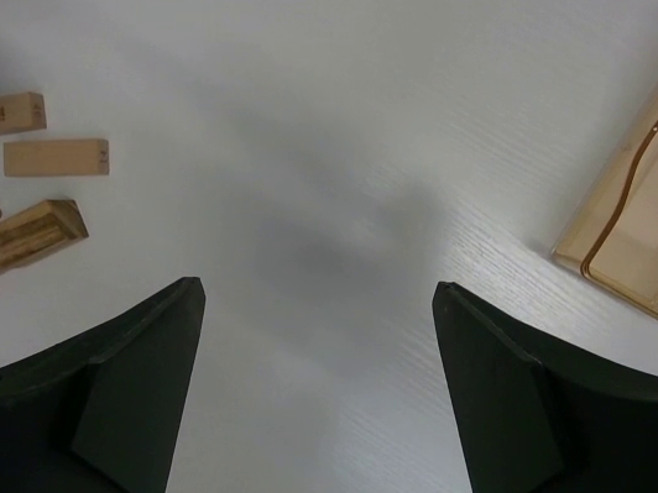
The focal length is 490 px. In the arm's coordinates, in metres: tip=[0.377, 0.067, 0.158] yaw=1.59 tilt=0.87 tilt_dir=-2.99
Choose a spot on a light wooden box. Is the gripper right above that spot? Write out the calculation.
Light wooden box: pixel (633, 239)
Where the gripper would land: (359, 260)
Error right in the picture ≈ 0.167 m
Error up in the picture ≈ 0.013 m
Picture right, in the arm's axes = (cos(yaw), sin(yaw)) = (cos(1.59), sin(1.59)) = (-0.019, 1.000)
Picture up, in the arm's axes = (-sin(yaw), cos(yaw)) = (-1.000, -0.019)
Move = error right * picture right + error up * picture up = 0.167 * (-0.019, 1.000) + 0.013 * (-1.000, -0.019) = (-0.016, 0.167) m
Target = tip + move = (0.377, 0.067) + (-0.016, 0.167) = (0.361, 0.234) m
Length of the move = sqrt((-0.016)^2 + 0.167^2) = 0.168 m
Lined up (within 0.02 m)? 0.168 >= 0.02, so no
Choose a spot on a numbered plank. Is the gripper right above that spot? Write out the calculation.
Numbered plank: pixel (12, 114)
Where the gripper would land: (359, 260)
Error right in the picture ≈ -0.246 m
Error up in the picture ≈ 0.105 m
Picture right, in the arm's axes = (cos(yaw), sin(yaw)) = (cos(1.59), sin(1.59)) = (-0.019, 1.000)
Picture up, in the arm's axes = (-sin(yaw), cos(yaw)) = (-1.000, -0.019)
Move = error right * picture right + error up * picture up = -0.246 * (-0.019, 1.000) + 0.105 * (-1.000, -0.019) = (-0.100, -0.248) m
Target = tip + move = (0.377, 0.067) + (-0.100, -0.248) = (0.277, -0.181) m
Length of the move = sqrt((-0.100)^2 + (-0.248)^2) = 0.267 m
Lined up (within 0.02 m)? 0.267 >= 0.02, so no
